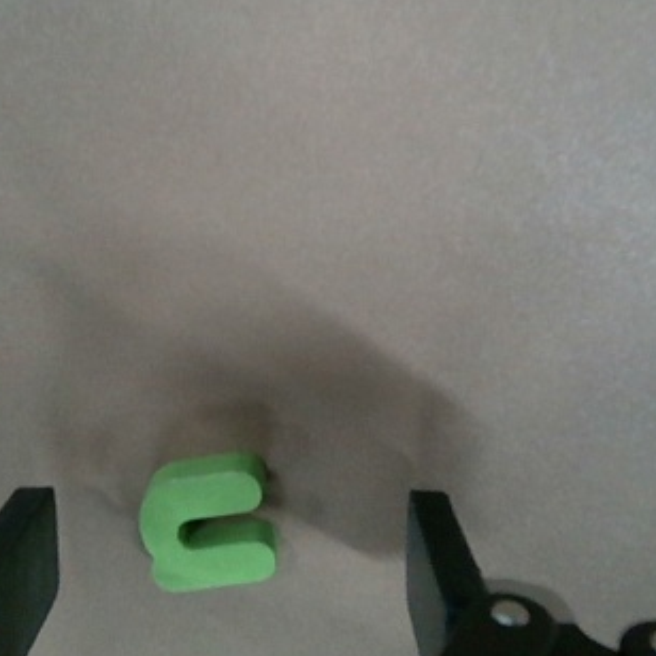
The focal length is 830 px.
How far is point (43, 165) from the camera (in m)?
0.15
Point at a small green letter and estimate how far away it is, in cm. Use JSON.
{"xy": [205, 548], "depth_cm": 15.3}
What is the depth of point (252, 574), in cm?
15.4
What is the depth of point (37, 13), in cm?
14.1
